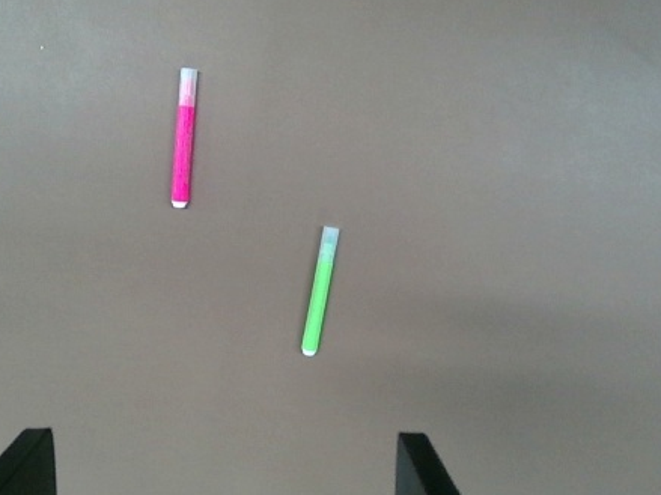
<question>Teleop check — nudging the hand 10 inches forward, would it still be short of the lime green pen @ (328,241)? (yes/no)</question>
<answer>yes</answer>
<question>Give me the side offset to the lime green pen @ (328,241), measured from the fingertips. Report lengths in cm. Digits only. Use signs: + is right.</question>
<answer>7.3</answer>
